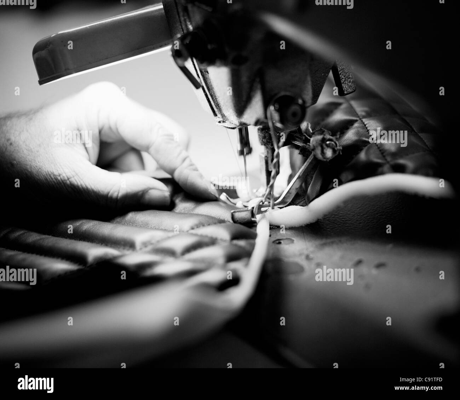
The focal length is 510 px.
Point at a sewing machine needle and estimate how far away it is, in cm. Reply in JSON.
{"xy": [246, 175], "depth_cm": 26.6}
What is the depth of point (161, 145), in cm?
27.7
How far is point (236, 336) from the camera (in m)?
0.201
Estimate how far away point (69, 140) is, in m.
0.269
